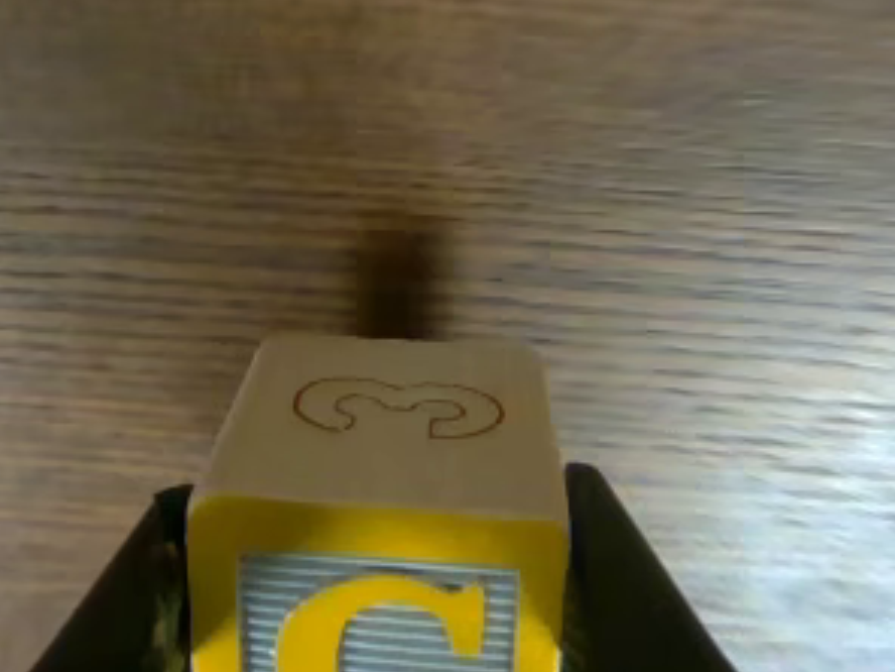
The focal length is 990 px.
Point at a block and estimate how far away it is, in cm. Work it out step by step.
Position in the image: (379, 537)
Endpoints: (188, 537), (566, 537)
Span in pixels = 566 − 188 = 378 px
Actual span ≈ 2.9 cm
Distance = focal length × actual span ÷ span in pixels = 990 × 2.9 ÷ 378 = 7.6 cm
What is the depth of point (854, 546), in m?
0.125
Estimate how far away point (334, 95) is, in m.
0.108
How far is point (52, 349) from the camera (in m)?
0.117
